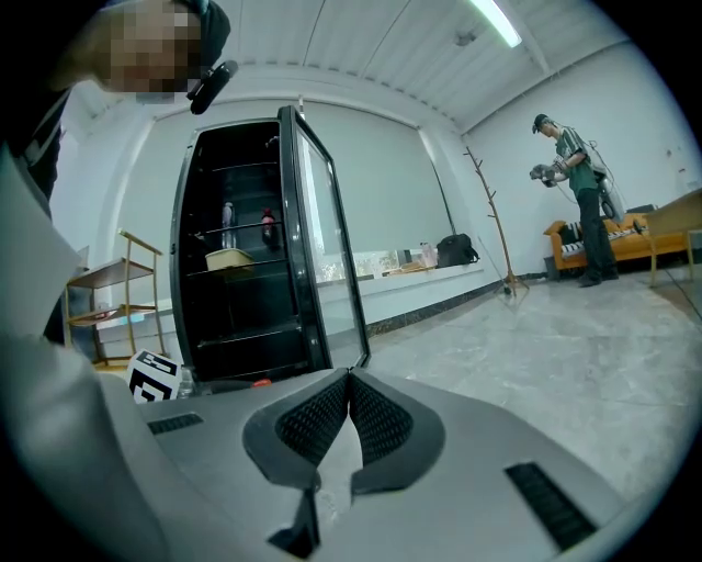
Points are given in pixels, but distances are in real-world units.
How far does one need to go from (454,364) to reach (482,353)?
13.4 cm

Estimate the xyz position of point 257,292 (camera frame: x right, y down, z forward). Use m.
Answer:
(-0.395, 0.038, 0.638)

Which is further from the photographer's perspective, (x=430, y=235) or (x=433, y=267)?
(x=430, y=235)

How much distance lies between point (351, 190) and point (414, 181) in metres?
0.87

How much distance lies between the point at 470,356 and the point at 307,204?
32.29 inches

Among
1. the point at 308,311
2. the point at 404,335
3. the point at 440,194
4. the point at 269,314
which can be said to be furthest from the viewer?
the point at 440,194

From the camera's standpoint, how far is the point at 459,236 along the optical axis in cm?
146.9

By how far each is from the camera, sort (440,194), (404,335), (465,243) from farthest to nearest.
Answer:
(440,194)
(465,243)
(404,335)

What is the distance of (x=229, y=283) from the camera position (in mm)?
590

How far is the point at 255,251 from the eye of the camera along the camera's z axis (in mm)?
664

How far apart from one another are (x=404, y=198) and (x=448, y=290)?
102.3 centimetres

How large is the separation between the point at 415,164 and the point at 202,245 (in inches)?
89.24

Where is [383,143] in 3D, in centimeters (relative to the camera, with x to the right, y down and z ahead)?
(36.4, -162.0, 155.8)

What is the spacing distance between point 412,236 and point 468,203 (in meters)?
1.02

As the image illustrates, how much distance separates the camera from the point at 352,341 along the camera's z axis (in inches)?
25.31

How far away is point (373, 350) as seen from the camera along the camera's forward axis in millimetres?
823

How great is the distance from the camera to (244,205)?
0.65 metres

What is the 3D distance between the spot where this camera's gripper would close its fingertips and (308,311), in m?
0.28

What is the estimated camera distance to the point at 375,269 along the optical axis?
4.568ft

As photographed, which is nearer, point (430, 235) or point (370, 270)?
point (370, 270)

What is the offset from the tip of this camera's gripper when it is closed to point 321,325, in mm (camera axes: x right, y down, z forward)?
(-63, 46, 273)

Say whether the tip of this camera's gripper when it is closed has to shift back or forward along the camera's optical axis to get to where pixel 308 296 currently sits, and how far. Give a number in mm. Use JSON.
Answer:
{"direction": "forward", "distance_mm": 268}

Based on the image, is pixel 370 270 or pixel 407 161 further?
pixel 407 161

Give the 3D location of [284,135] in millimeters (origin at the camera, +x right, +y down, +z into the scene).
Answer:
(-212, -469, 399)

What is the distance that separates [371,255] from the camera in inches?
54.36

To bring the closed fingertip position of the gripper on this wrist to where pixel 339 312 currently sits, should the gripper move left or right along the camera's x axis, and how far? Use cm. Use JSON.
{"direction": "left", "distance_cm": 3.8}

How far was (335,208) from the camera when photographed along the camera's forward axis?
28.79 inches
